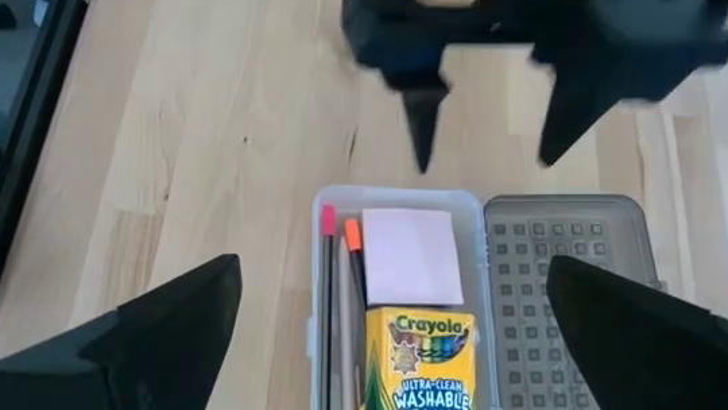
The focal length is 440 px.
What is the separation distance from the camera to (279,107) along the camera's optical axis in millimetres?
367

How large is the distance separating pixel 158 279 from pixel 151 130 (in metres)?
0.12

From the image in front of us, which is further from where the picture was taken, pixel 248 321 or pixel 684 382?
pixel 248 321

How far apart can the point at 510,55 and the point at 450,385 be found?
322mm

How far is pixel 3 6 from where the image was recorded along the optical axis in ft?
1.12

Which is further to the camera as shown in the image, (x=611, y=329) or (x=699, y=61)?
(x=699, y=61)

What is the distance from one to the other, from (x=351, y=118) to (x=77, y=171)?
217mm

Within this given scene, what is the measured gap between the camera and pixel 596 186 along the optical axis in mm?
414

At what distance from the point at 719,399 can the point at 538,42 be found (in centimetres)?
17.2

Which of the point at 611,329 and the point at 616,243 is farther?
the point at 616,243

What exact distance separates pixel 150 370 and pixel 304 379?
25.9 cm

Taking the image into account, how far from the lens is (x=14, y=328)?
0.919 ft

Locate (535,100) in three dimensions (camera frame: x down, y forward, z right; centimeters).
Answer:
(-10.3, 42.9, 16.9)

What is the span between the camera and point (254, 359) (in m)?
0.31

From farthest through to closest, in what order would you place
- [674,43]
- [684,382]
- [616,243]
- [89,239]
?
[616,243] → [89,239] → [674,43] → [684,382]

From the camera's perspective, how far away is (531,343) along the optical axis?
0.34 m

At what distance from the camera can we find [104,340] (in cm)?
6.5

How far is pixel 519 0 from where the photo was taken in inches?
7.43

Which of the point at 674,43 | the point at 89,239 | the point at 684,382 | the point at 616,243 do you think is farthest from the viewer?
the point at 616,243

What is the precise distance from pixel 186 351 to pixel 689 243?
1.602ft

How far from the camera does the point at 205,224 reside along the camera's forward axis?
326 mm

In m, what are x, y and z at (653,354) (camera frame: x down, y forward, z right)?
(0.025, 0.073, 0.049)

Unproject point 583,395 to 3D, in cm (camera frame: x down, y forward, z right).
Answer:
(15.0, 34.0, 17.2)
